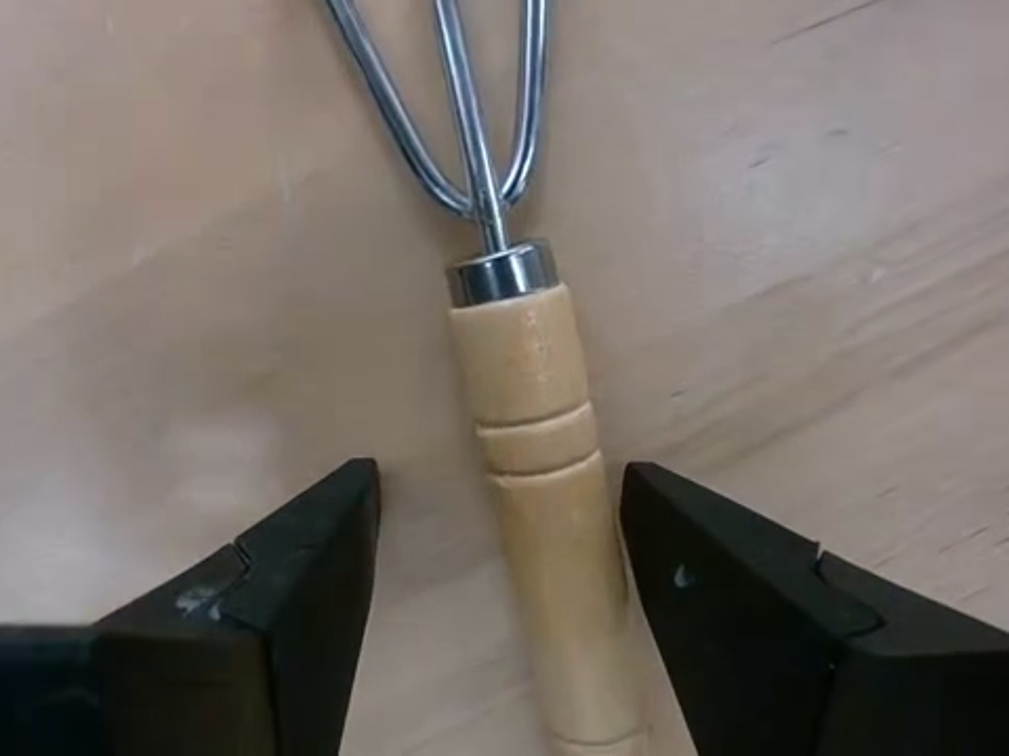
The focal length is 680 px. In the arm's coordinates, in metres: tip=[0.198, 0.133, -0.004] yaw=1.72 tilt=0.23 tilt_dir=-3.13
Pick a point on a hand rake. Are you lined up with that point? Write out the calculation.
Hand rake: at (524, 400)
Going straight down, the gripper lands at: (503, 502)
Error right in the image ≈ 0.002 m
Error up in the image ≈ 0.018 m
Image right, in the arm's axes = (cos(yaw), sin(yaw)) = (cos(1.72), sin(1.72)) = (-0.149, 0.989)
Image up, in the arm's axes = (-sin(yaw), cos(yaw)) = (-0.989, -0.149)
Move = error right × image right + error up × image up = 0.002 × (-0.149, 0.989) + 0.018 × (-0.989, -0.149) = (-0.018, -0.001) m
Target = tip + move = (0.198, 0.133) + (-0.018, -0.001) = (0.180, 0.132) m
Length of the move = √((-0.018)² + (-0.001)²) = 0.018 m
Lined up (within 0.02 m)? 0.018 < 0.02, so yes
